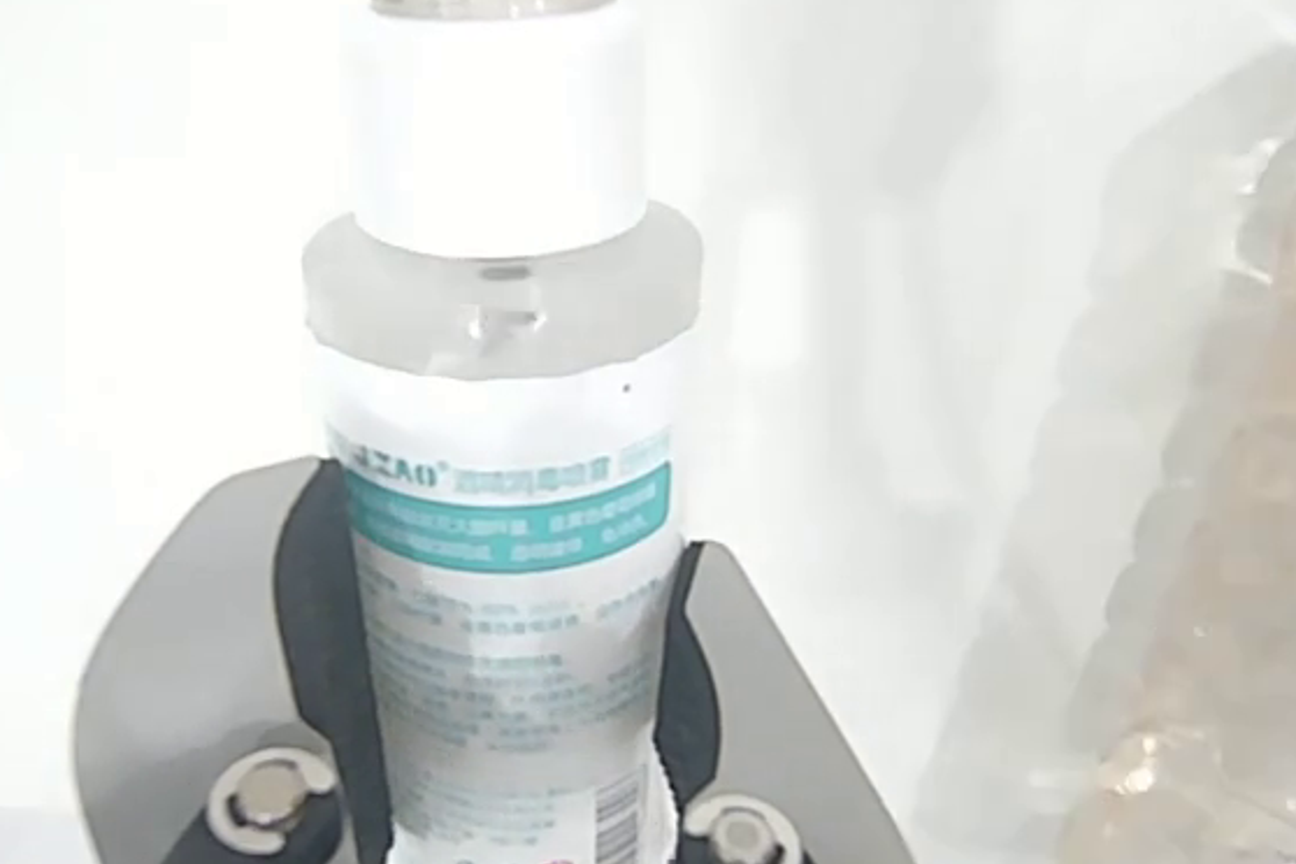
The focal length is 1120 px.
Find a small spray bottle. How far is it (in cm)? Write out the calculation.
Position in the image: (505, 303)
Edges: (304, 268), (696, 287)
Size in pixels = sqrt((696 - 304)**2 + (287 - 268)**2) = 392 px
Physical size ~ 3.8 cm
Depth = focal length * physical size / size in pixels = 1120 * 3.8 / 392 = 10.9 cm
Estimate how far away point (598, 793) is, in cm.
13.5
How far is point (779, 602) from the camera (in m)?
0.20
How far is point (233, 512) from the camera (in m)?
0.11
